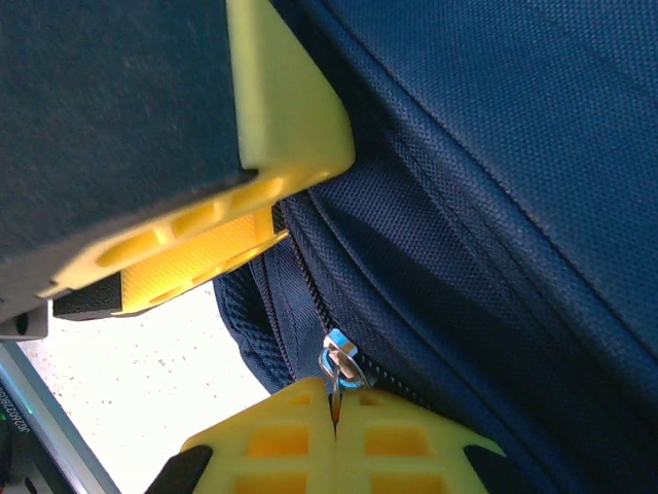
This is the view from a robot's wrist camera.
1. What is the Euclidean distance between the point at (324, 111) and the point at (180, 403), in centimeters? Roughly is fine. Leave out the unit.
23
2. Is the point at (180, 403) out past 50 centimetres from the camera? Answer yes or no.
No
3. How far is the point at (610, 170) away from the point at (541, 429), in centimeters? Roughly is fine. Leave out the unit.
5
4. ok so the point at (610, 170) and the point at (376, 380), which one is further away from the camera in this shot
point at (376, 380)
5. Please report the distance between the lens and the point at (108, 450). Report lengths in centimeters. Roughly is fine. Leave out the unit.
27
